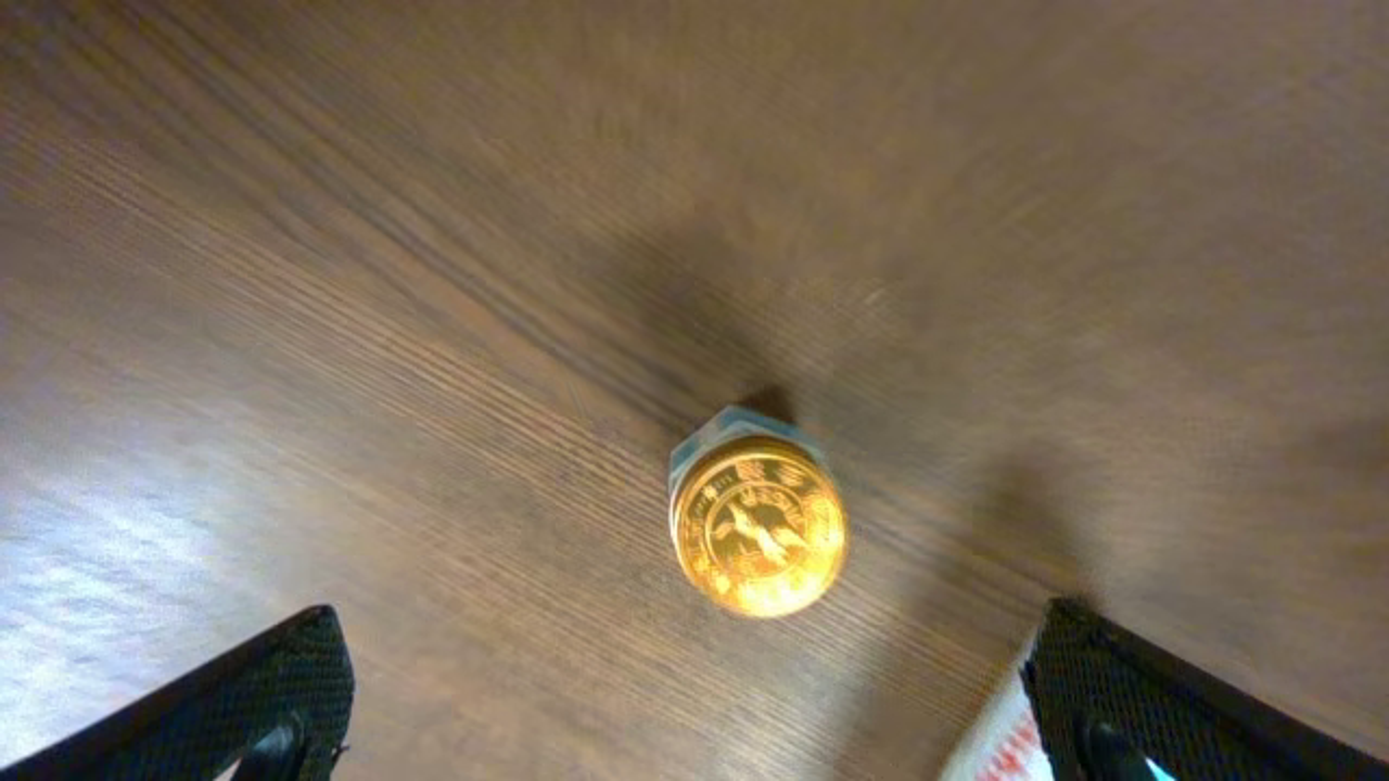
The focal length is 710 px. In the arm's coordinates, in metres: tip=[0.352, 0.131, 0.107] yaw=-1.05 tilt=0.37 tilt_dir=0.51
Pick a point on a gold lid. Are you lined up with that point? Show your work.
Gold lid: at (760, 528)
Spot straight below the gripper: (690, 521)
Error right in the image ≈ 0.016 m
Error up in the image ≈ -0.001 m
Image right, in the arm's axes = (cos(yaw), sin(yaw)) = (cos(-1.05), sin(-1.05)) = (0.498, -0.867)
Image up, in the arm's axes = (-sin(yaw), cos(yaw)) = (0.867, 0.498)
Move = error right × image right + error up × image up = 0.016 × (0.498, -0.867) + (-0.001) × (0.867, 0.498) = (0.007, -0.014) m
New position = tip + move = (0.352, 0.131) + (0.007, -0.014) = (0.359, 0.117) m
Distance to move = √(0.007² + (-0.014)²) = 0.016 m
Lined up (within 0.02 m)? 0.016 < 0.02, so yes
